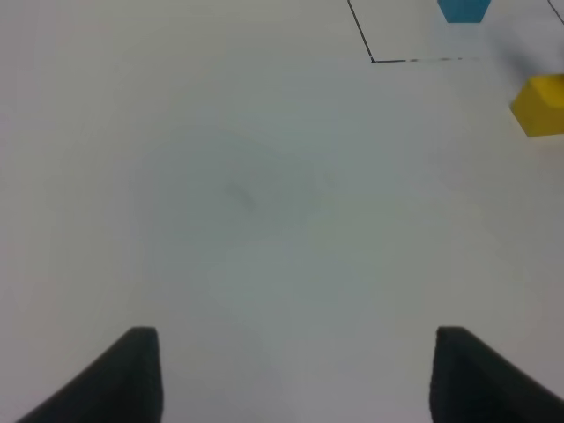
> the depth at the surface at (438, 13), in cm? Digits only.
58.5
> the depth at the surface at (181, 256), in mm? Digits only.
379
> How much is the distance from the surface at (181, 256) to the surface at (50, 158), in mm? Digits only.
136
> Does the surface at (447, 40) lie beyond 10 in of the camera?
yes
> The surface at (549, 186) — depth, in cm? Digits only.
45.6
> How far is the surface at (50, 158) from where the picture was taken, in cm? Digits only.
41.7
